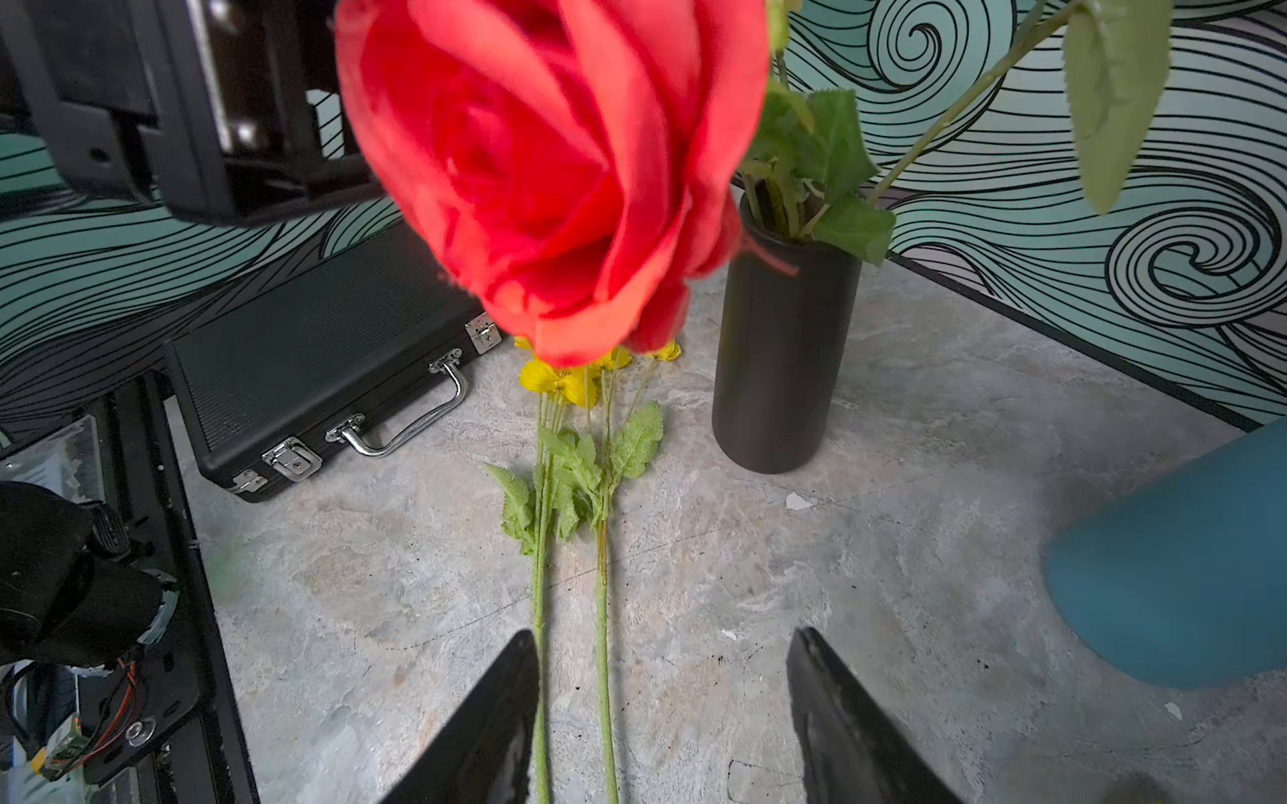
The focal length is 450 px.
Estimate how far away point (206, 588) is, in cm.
37.3
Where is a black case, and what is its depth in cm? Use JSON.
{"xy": [324, 350], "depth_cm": 42.9}
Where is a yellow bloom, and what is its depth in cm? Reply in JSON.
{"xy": [538, 378], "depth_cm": 43.3}
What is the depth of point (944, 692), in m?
0.30
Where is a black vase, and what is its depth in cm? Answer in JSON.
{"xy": [784, 327], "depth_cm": 27.8}
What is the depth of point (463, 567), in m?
0.37
